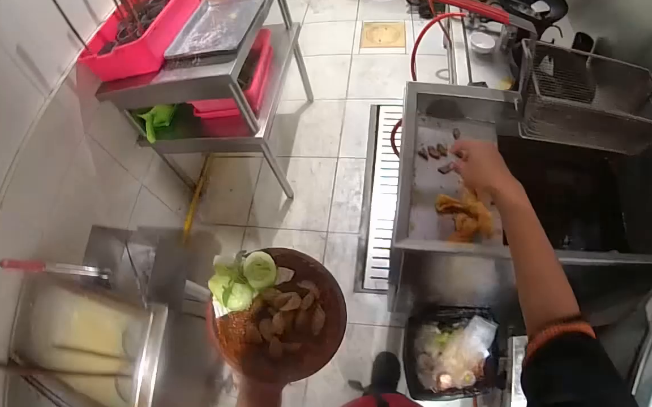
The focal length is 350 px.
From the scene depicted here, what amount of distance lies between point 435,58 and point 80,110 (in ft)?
6.25

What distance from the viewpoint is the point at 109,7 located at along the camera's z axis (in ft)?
3.27

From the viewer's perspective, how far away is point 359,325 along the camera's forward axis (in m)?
1.37

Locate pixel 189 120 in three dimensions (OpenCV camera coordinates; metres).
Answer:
(-0.582, -0.349, 1.375)

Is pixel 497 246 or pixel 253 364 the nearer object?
pixel 253 364

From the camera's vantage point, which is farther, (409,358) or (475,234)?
(409,358)

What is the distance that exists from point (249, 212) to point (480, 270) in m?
1.13

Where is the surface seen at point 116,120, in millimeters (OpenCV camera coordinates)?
(-836, -324, 1178)

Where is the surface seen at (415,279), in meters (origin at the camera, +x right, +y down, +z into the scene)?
(0.269, 0.230, 1.011)

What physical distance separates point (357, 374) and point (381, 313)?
273mm

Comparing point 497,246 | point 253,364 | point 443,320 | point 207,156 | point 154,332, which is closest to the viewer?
point 253,364

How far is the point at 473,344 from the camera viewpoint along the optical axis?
0.89 m

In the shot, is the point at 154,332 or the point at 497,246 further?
the point at 154,332

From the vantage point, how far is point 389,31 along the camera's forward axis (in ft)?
7.28

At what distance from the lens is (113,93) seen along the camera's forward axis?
1089 millimetres

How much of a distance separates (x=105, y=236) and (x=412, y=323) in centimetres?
92.8

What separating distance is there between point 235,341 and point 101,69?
106.3 centimetres

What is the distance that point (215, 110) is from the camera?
132.8cm

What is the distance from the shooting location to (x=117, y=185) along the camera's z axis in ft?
4.06

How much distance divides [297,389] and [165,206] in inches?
40.31

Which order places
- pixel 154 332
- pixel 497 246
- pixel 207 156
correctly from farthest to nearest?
pixel 207 156, pixel 154 332, pixel 497 246

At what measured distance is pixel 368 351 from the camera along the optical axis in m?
1.31

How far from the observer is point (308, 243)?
1.54 meters
